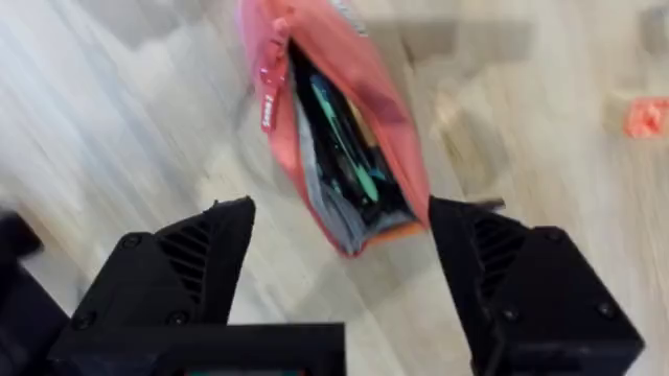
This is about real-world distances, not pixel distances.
Next, the distance between the spot at pixel x=187, y=312 and the spot at pixel x=299, y=263. Tell me briefly.
Answer:
Estimated: 0.290 m.
So how far away from us is the spot at pixel x=581, y=150 in this picture? Tell me briefly.
Answer:
0.340 m, roughly.
In this picture, how far from the camera is the spot at pixel x=210, y=169? Tell me briefly.
Answer:
The spot at pixel x=210, y=169 sits about 0.361 m away.
Depth to the spot at pixel x=299, y=263, please. Tell me briefly.
Answer:
Maybe 0.397 m.
Please identify which of the spot at pixel x=524, y=211 and the spot at pixel x=187, y=312 is nearest the camera. Tell me briefly.
Answer:
The spot at pixel x=187, y=312 is the nearer one.
depth of the spot at pixel x=388, y=218
Tell me briefly.
Answer:
That's 0.323 m.
Checking: how far is the spot at pixel x=136, y=307 from my camera right now? Tell me briefly.
Answer:
Its depth is about 0.111 m.
